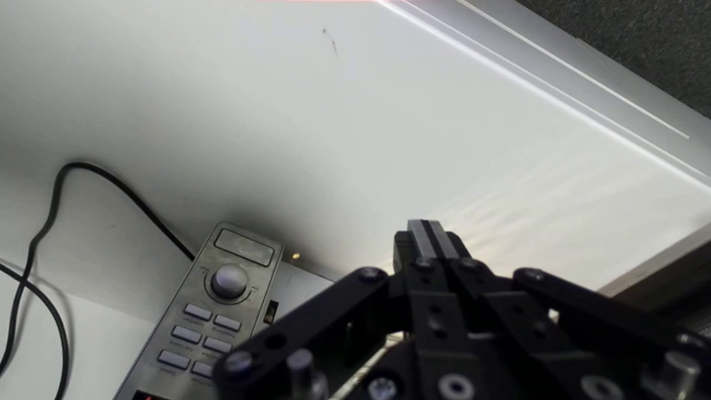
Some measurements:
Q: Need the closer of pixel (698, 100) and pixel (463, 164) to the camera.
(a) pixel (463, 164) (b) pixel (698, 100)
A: a
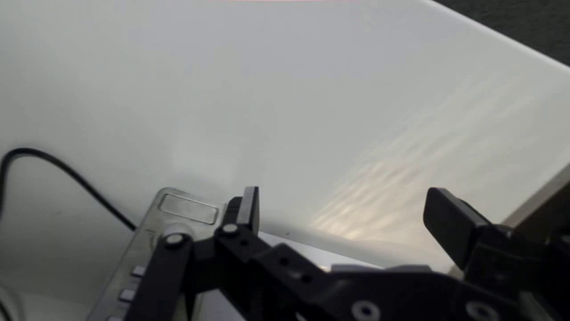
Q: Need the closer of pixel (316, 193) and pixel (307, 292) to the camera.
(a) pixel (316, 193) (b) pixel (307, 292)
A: b
